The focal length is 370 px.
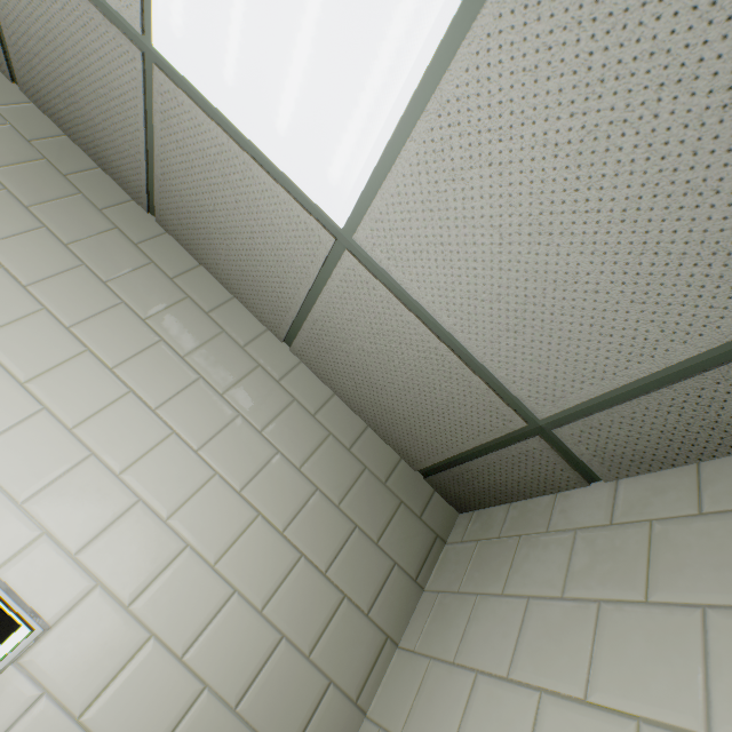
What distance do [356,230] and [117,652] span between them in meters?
1.61

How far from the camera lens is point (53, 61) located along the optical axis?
5.49 ft

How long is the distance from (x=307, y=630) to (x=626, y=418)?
1.39 m

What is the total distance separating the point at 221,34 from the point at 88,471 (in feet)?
5.11

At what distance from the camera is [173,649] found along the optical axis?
4.06 feet

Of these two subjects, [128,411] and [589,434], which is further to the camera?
[128,411]

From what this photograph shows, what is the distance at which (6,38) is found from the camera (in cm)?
177

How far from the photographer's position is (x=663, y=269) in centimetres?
88

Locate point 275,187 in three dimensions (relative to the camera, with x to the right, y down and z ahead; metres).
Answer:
(-0.34, -0.68, 1.38)

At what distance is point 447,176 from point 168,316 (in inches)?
55.9

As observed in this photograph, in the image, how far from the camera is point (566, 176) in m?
0.88

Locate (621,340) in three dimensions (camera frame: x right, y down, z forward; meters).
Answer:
(0.71, -0.07, 1.02)

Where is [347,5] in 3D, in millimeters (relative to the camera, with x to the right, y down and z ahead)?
(-48, -909, 922)

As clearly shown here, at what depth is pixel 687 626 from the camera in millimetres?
817

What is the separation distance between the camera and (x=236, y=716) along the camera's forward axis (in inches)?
48.4

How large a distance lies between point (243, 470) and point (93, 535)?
0.54 m

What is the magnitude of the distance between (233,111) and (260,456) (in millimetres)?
1356

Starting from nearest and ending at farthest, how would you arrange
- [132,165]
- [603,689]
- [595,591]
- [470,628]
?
1. [603,689]
2. [595,591]
3. [470,628]
4. [132,165]

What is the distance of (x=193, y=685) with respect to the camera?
122 cm

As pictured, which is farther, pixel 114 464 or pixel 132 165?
pixel 132 165

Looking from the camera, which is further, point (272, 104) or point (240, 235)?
point (240, 235)

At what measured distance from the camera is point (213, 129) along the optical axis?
1.39 meters

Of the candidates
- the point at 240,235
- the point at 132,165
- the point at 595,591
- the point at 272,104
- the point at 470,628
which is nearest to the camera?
the point at 595,591
